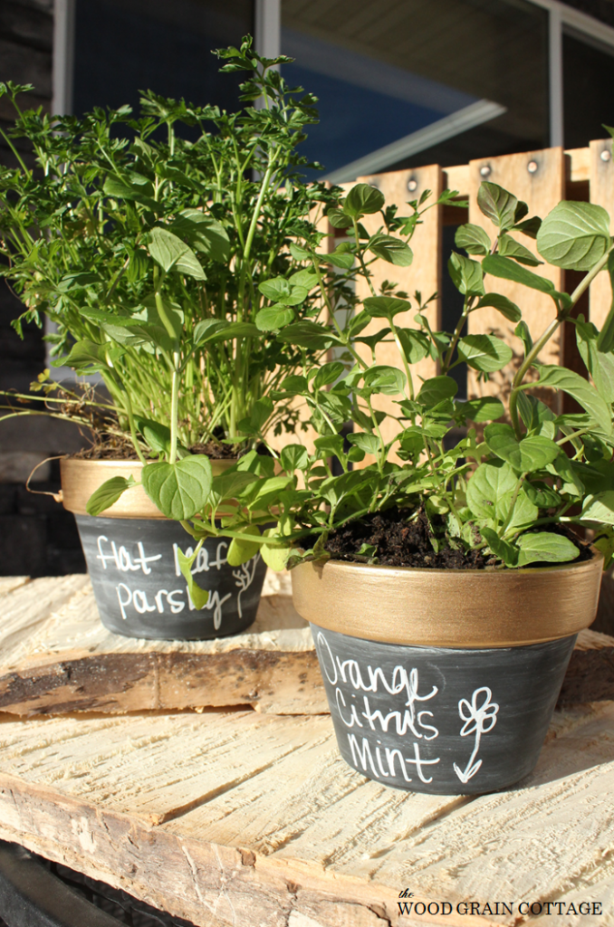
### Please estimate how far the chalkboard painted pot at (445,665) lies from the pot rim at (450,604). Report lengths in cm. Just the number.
3.8

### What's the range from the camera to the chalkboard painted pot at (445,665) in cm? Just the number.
43.2

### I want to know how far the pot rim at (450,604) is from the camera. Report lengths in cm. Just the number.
41.7

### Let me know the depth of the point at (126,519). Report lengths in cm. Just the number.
60.5

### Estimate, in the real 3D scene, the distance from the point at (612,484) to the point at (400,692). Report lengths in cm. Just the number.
16.2

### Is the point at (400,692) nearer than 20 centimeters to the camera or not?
no

